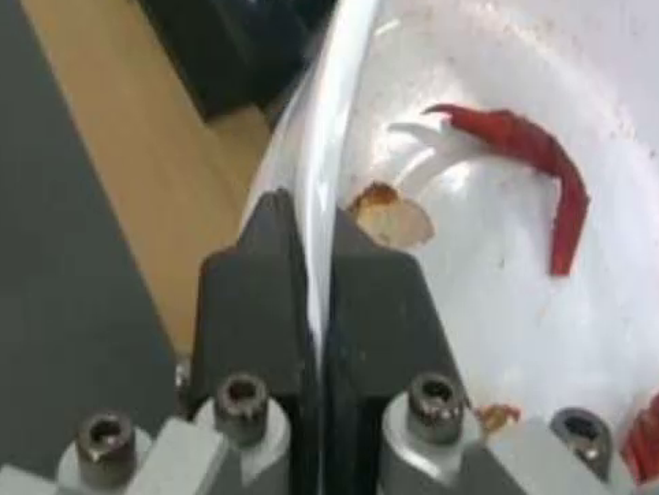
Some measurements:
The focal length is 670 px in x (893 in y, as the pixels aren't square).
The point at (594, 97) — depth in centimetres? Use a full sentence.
Seen from the camera, the point at (594, 97) lies at a depth of 23.4 cm.

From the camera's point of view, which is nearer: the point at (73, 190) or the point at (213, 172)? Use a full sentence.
Between the point at (73, 190) and the point at (213, 172), the one closer to the camera is the point at (73, 190).

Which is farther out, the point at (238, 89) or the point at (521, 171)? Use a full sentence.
Of the point at (238, 89) and the point at (521, 171), the one farther from the camera is the point at (238, 89).

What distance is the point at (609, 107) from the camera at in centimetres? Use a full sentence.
Along the camera's viewing axis, the point at (609, 107) is 23.5 cm out.

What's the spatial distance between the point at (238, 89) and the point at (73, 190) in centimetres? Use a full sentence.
Between the point at (238, 89) and the point at (73, 190), the distance is 21.5 cm.

